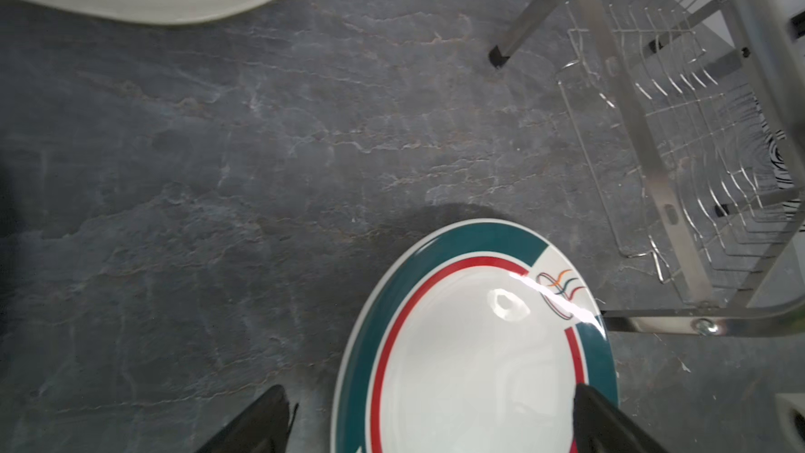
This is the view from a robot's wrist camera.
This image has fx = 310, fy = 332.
1. The teal-banded plate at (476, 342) closer than 20 cm to the fingertips?
yes
